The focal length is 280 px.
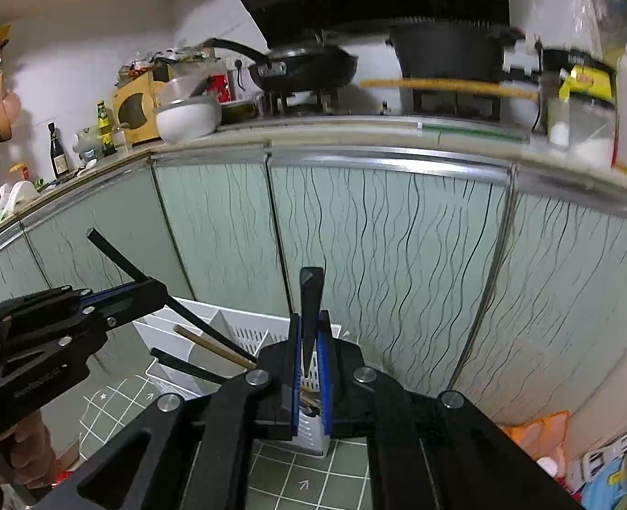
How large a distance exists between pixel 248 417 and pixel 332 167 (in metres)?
0.465

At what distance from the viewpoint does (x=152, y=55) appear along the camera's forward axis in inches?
30.67

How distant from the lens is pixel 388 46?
75.6cm

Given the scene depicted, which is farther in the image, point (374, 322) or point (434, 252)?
point (374, 322)

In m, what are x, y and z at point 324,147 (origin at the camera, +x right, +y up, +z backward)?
(0.020, 0.188, -0.471)

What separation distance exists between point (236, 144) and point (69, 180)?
0.508 metres

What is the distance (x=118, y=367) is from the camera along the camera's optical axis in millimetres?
719

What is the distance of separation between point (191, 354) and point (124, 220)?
0.654m

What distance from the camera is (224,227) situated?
0.705 metres

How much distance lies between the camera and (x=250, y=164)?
0.564 metres

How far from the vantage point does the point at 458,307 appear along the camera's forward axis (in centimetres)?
48.9

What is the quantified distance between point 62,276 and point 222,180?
0.520 metres

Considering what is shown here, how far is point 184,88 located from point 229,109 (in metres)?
0.169

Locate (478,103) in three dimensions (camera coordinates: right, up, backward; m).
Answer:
(0.411, 0.371, -0.538)

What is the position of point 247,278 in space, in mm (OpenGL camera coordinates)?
(-181, -66, -763)

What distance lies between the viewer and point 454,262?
1.486 ft

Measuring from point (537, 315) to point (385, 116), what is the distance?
18.93 inches

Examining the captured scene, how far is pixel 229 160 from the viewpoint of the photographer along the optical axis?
0.583 meters

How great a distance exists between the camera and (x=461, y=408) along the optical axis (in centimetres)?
6.2

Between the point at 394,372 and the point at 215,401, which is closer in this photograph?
the point at 215,401

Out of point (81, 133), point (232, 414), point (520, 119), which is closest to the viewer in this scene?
point (232, 414)

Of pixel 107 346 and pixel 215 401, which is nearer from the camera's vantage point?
pixel 215 401

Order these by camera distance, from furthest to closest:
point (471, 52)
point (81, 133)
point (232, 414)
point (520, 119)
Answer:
point (81, 133) > point (520, 119) > point (471, 52) > point (232, 414)
